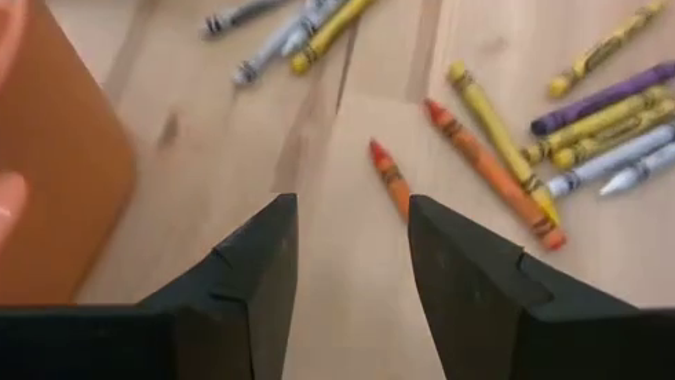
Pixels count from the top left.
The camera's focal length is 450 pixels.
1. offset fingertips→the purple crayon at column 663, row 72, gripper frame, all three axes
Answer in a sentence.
The move that takes the tool tip to the purple crayon at column 663, row 72, in its own frame, is 16.8 centimeters to the right, 0.9 centimeters up and 12.8 centimeters forward.
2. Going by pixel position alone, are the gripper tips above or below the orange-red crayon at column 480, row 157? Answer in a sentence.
In the frame, the gripper tips are below the orange-red crayon at column 480, row 157.
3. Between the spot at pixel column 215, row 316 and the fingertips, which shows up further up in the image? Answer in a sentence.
The fingertips are further up in the image.
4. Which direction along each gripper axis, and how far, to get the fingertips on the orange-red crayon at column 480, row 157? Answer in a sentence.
The hand-frame displacement from the fingertips to the orange-red crayon at column 480, row 157 is 6.9 centimeters to the right, 2.7 centimeters down and 10.1 centimeters forward.
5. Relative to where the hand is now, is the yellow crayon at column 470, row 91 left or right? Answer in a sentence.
From the hand's current position, the yellow crayon at column 470, row 91 is to the right.
